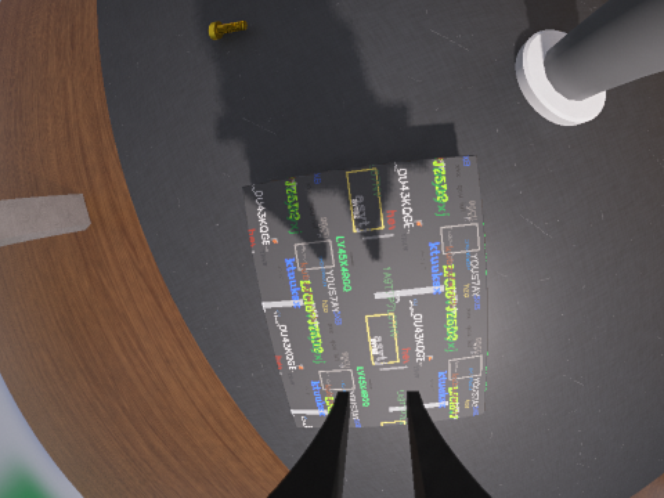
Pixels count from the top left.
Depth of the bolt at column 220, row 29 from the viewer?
22.8 cm

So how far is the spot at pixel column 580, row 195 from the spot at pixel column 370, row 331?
21.9 cm

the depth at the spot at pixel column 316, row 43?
22.8 cm

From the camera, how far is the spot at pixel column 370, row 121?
23.2 cm

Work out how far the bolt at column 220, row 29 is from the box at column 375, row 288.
27.2 cm

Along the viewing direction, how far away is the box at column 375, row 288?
20.3 cm

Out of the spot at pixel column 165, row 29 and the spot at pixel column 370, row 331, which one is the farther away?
the spot at pixel column 165, row 29

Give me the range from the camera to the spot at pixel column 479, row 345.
19.6 cm

